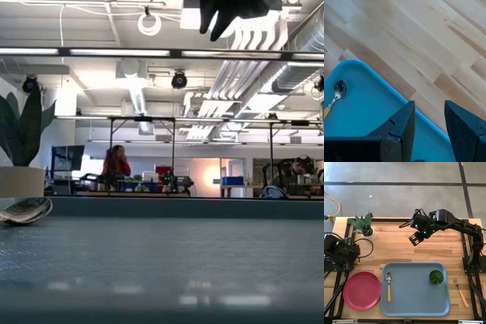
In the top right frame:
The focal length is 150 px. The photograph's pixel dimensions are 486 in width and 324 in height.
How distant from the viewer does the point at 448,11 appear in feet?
1.223

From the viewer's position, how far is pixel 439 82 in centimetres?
38.0

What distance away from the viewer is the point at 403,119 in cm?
7.3

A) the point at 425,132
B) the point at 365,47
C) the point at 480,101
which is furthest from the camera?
the point at 365,47

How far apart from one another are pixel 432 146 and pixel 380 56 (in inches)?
11.15

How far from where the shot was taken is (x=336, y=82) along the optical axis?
43.0cm

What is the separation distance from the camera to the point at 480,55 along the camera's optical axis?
357 mm

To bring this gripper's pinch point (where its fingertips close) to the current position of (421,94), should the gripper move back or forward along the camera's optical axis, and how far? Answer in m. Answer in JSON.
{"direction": "forward", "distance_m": 0.283}

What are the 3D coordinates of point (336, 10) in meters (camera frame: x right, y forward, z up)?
(-0.197, 0.440, 0.203)

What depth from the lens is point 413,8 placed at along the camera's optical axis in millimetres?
393

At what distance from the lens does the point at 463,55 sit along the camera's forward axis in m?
0.366

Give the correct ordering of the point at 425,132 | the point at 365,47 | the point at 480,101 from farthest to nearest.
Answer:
the point at 365,47 → the point at 425,132 → the point at 480,101

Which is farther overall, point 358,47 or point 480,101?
point 358,47

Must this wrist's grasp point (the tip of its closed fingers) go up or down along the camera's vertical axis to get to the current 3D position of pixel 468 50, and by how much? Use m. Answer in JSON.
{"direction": "up", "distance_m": 0.097}

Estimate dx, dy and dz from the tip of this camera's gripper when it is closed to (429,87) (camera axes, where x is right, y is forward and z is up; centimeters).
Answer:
(4.6, 27.8, 0.0)

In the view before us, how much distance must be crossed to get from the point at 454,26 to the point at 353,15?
28.3 cm

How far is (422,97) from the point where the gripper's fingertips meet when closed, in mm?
284

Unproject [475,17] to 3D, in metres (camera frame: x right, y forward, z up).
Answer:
(0.181, 0.359, 0.162)

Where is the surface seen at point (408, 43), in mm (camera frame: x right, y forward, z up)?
(10, 396, 100)

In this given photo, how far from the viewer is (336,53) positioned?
1.445 ft

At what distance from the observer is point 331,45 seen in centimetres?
44.4

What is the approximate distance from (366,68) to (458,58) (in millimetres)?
243

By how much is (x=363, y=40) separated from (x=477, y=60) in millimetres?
315

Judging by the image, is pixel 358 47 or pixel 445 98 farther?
pixel 358 47

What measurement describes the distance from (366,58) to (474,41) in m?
0.293

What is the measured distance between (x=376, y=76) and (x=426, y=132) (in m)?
0.200

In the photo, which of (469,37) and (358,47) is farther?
(358,47)
